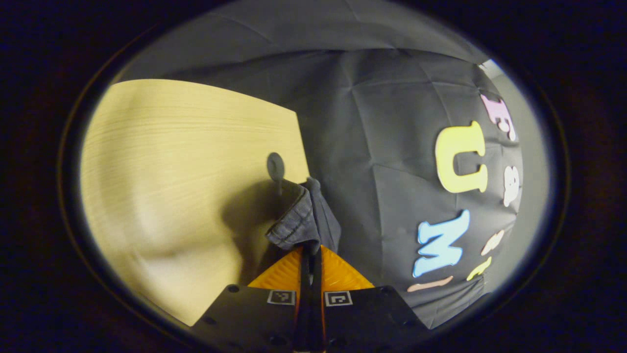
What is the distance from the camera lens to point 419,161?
50.0cm

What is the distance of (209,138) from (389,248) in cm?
76.9

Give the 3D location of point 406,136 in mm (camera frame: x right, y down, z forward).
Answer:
(372, -198, 518)

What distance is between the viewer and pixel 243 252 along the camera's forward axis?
0.21 metres

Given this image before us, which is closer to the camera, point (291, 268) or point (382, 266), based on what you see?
point (291, 268)

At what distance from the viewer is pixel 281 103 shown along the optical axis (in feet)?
2.41

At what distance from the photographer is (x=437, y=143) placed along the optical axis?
1.536 ft

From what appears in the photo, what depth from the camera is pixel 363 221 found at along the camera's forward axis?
618 millimetres

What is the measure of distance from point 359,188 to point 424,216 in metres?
0.31

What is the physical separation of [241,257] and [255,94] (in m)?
0.96

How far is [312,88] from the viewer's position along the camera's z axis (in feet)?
2.15

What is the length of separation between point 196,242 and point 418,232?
72.2 centimetres

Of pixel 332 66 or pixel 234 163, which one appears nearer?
pixel 234 163

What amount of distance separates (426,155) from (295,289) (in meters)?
0.64

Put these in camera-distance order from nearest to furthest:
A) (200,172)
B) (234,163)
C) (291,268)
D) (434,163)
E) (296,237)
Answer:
(291,268)
(296,237)
(200,172)
(234,163)
(434,163)

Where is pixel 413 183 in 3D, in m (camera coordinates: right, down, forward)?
(0.387, 0.013, 0.509)

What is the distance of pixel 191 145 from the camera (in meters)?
0.16

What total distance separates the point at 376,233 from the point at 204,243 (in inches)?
25.04

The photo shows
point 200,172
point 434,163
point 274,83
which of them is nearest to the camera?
point 200,172

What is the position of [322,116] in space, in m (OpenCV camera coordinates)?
(0.045, -0.320, 0.645)

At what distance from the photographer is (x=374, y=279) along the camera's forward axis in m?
0.66

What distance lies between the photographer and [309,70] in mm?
632

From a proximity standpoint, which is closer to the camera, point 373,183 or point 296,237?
point 296,237
